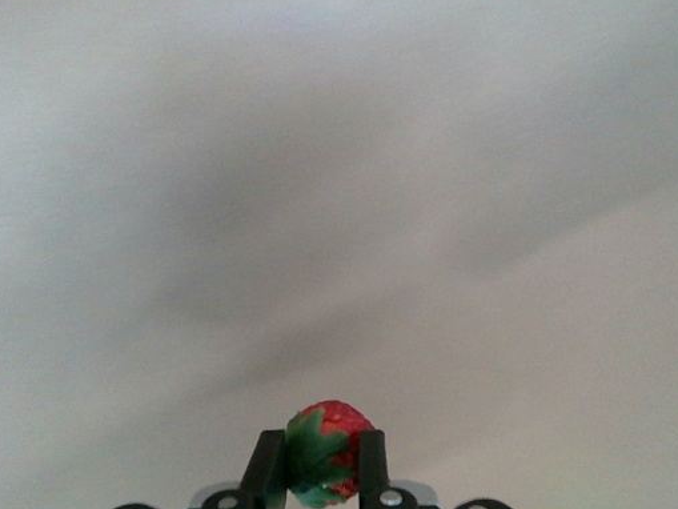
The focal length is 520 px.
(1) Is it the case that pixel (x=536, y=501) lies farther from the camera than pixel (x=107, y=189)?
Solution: Yes
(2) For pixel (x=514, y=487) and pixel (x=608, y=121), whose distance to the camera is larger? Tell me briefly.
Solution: It's pixel (x=514, y=487).
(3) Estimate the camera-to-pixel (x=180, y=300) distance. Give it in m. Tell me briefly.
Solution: 0.26 m, roughly.
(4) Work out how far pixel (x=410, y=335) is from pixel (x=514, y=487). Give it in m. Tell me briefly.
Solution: Somewhere around 0.15 m.
